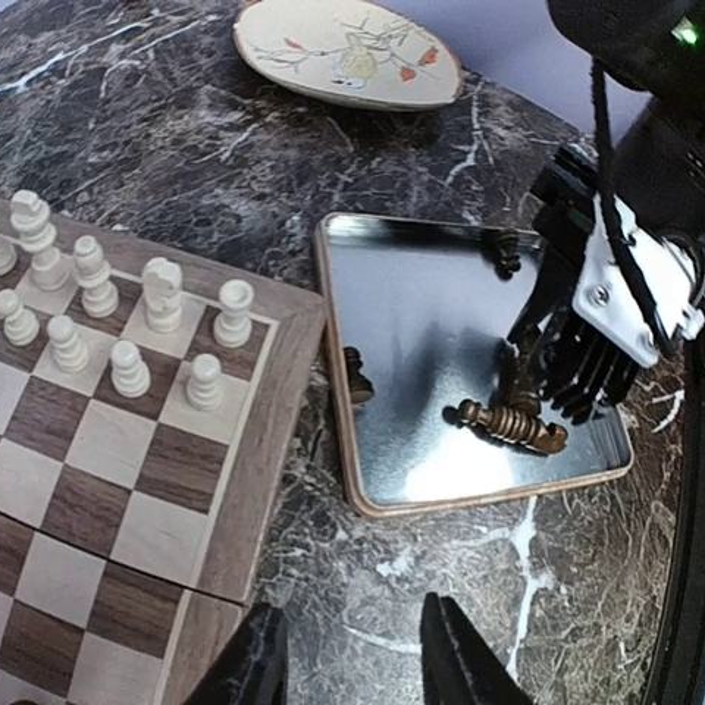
Give the distance from the end effector fingertips to the grey tray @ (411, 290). Answer in inches. -> 8.5 inches
Give the distance from the end effector fingertips to the painted bird. Answer in inches. -> 16.1 inches
